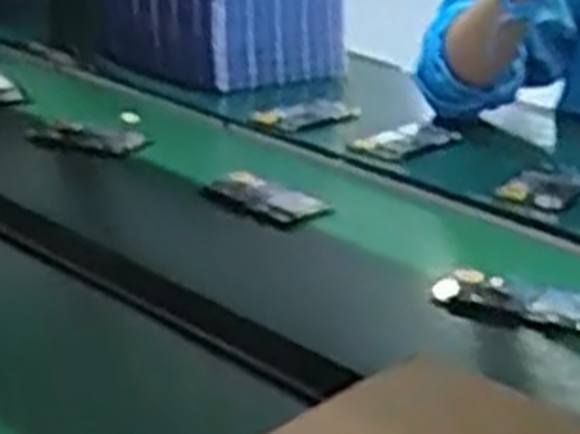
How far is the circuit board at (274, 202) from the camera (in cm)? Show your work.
Edge pixels: (211, 180), (315, 218)
True span ~ 10.1 cm
Apparent span = sqrt((315 - 211)**2 + (218 - 180)**2) = 111 px
Focal length ~ 1220 px
Distance = focal length * true span / apparent span = 1220 * 10.1 / 111 = 111.0 cm
